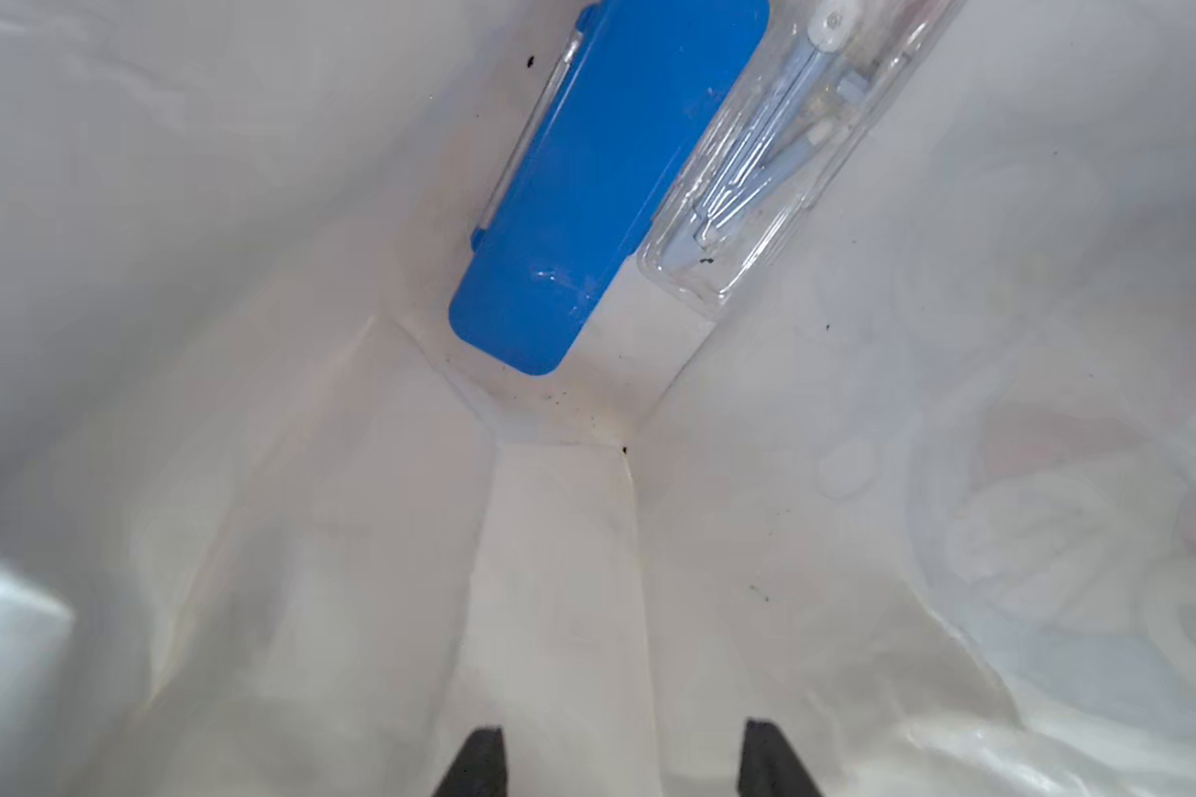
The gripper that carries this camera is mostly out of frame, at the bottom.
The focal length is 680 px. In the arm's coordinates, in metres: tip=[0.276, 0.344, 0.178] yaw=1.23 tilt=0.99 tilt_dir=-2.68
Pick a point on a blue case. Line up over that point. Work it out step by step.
Blue case: pixel (614, 134)
Where the gripper would land: (1006, 639)
Offset right in the image ≈ -0.094 m
Offset up in the image ≈ 0.164 m
Image right, in the arm's axes = (cos(yaw), sin(yaw)) = (cos(1.23), sin(1.23)) = (0.334, 0.942)
Image up, in the arm's axes = (-sin(yaw), cos(yaw)) = (-0.942, 0.334)
Move = offset right × image right + offset up × image up = -0.094 × (0.334, 0.942) + 0.164 × (-0.942, 0.334) = (-0.186, -0.034) m
Target = tip + move = (0.276, 0.344) + (-0.186, -0.034) = (0.090, 0.310) m
Length of the move = √((-0.186)² + (-0.034)²) = 0.189 m
Lined up before moving (within 0.02 m)? 0.189 ≥ 0.02, so no
